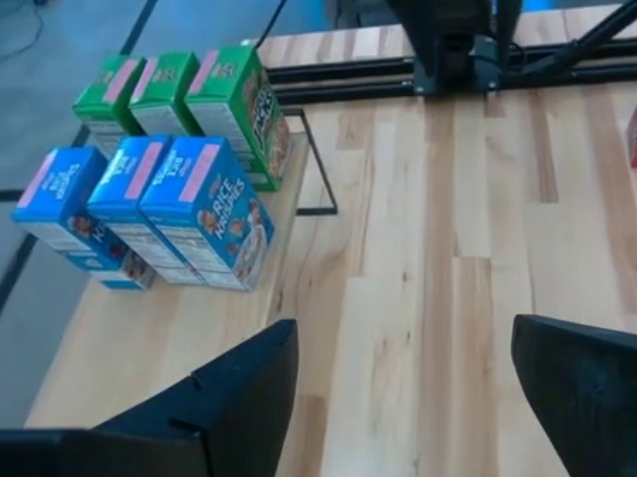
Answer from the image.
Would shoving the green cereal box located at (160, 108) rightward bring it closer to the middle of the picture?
Yes
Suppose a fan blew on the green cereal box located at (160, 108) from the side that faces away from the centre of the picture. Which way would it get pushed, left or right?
Right
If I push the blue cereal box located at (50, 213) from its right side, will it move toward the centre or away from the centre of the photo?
Away from the centre
